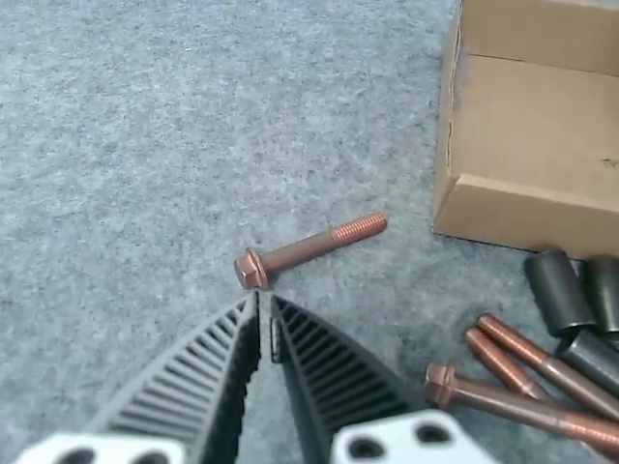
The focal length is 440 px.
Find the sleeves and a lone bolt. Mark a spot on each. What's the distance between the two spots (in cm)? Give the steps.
Sleeves: at (571, 295), depth ≈ 17.6 cm
Lone bolt: at (305, 249), depth ≈ 19.2 cm
Difference across the image ≈ 10.7 cm
Depth difference = 19.2 - 17.6 = 1.6 cm
Total distance = sqrt(difference across the image^2 + depth difference^2) = sqrt(10.7^2 + 1.6^2) = 10.8 cm
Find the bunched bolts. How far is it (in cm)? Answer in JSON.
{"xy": [505, 364], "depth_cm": 16.7}
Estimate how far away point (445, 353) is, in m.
0.18
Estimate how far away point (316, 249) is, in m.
0.19
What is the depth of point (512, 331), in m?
0.17
